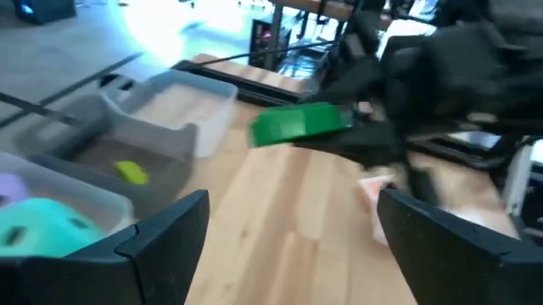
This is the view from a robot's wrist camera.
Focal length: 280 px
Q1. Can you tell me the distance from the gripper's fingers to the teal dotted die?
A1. 25 cm.

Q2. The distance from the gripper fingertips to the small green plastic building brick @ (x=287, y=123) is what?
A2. 10 cm.

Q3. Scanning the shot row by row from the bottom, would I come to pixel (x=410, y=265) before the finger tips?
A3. Yes.

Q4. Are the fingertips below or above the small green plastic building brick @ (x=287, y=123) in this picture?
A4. Below.

